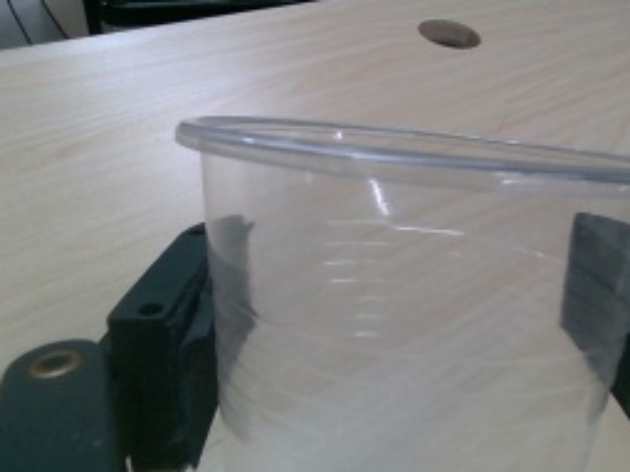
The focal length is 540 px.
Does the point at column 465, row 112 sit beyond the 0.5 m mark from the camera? no
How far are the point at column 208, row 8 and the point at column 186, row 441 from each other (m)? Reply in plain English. 1.061 m
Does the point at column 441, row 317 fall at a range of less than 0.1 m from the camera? yes
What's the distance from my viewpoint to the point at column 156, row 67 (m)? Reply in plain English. 0.327 m, roughly.
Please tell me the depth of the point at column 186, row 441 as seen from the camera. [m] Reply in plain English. That's 0.077 m.
